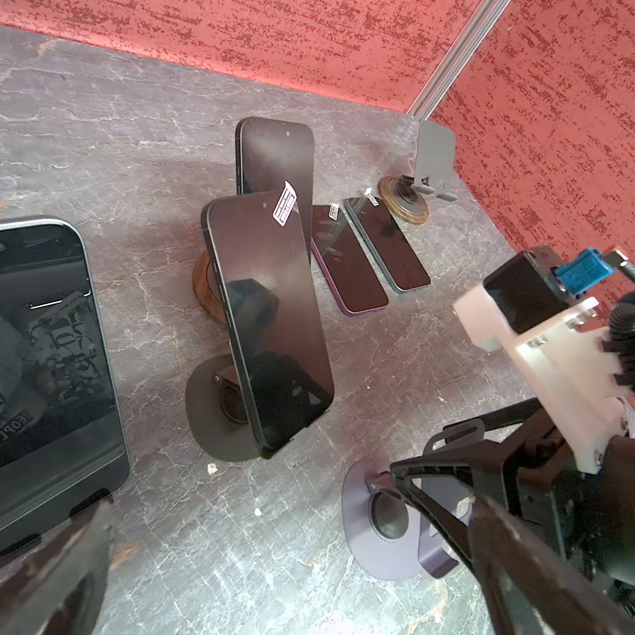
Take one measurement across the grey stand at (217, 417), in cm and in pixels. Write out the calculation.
Actual span ≈ 7.6 cm
Edges: (202, 362), (231, 462)
Apparent span = √((231 - 202)² + (462 - 362)²) = 104 px
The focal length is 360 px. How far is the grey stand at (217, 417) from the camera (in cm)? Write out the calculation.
Distance from the camera = focal length · actual span / apparent span = 360 · 7.6 / 104 = 26.3 cm
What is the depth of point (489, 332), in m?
0.177
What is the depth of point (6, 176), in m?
0.306
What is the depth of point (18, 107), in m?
0.346
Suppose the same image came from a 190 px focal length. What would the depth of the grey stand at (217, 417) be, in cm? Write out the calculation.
Distance from the camera = focal length · actual span / apparent span = 190 · 7.6 / 104 = 13.9 cm
